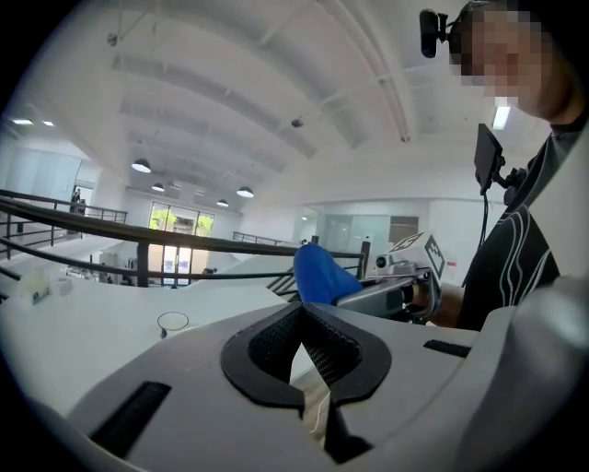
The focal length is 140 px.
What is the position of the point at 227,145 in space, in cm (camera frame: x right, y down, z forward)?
(-217.3, -275.5, 359.2)

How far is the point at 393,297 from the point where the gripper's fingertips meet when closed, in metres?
0.094

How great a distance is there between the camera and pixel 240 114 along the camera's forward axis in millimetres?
2436

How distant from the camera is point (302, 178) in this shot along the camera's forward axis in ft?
13.771

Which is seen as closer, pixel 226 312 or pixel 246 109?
pixel 226 312

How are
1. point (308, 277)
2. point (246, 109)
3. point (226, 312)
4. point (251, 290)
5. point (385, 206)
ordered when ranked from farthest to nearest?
point (385, 206)
point (246, 109)
point (251, 290)
point (226, 312)
point (308, 277)

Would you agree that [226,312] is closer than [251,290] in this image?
Yes

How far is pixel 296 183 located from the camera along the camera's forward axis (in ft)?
14.197

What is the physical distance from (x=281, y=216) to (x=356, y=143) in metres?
3.264

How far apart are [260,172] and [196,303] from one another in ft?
17.684

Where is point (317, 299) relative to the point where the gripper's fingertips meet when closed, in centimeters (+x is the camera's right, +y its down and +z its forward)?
(1.1, 1.1, 2.1)

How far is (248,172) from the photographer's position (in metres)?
5.007

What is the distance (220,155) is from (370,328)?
548.3cm

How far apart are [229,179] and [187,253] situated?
11.824 ft

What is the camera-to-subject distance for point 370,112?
1991mm

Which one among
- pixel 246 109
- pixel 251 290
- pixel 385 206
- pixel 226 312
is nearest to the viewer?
pixel 226 312

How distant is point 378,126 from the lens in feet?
7.421

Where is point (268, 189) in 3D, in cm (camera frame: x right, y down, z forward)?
(-118.2, -177.6, 526.3)

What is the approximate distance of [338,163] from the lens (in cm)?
338.7

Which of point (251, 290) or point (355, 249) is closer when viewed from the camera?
point (251, 290)

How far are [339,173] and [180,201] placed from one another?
248.71 inches

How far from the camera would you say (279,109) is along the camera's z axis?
2.463 metres

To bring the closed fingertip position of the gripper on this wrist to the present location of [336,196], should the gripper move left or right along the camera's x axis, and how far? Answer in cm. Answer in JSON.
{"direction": "right", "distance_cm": 95.9}

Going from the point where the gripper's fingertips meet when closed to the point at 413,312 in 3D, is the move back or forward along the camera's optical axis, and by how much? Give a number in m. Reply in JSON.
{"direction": "forward", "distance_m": 0.030}

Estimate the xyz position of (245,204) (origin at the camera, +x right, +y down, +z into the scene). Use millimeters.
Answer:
(-2549, -1461, 6368)

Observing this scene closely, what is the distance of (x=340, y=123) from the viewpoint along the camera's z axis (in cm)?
248.8
